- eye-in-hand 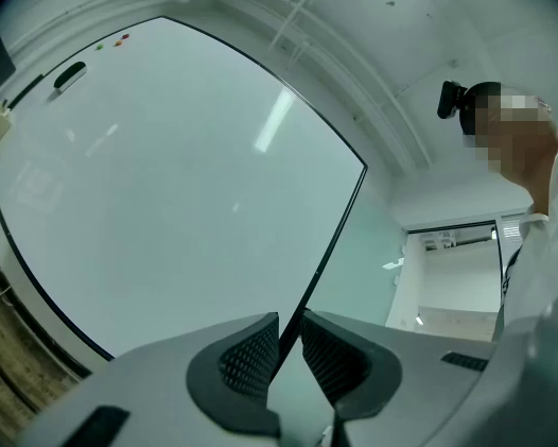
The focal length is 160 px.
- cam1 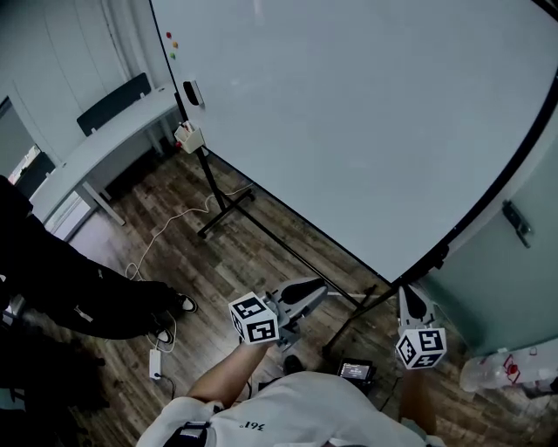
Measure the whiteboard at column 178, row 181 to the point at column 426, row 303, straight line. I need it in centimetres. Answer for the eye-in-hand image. 380.1 centimeters
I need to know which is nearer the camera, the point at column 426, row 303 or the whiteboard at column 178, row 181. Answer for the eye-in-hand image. the whiteboard at column 178, row 181
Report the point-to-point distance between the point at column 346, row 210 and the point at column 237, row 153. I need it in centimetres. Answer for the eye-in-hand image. 36.0 centimeters
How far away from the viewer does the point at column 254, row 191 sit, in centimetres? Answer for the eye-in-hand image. 37.3 centimeters
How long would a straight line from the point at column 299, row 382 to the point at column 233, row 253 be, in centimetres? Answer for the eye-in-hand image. 116.4 centimeters
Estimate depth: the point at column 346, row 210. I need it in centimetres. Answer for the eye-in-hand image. 48.9 centimeters
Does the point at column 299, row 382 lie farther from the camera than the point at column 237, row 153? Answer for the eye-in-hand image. yes
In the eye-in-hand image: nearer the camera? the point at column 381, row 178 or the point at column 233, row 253 the point at column 233, row 253
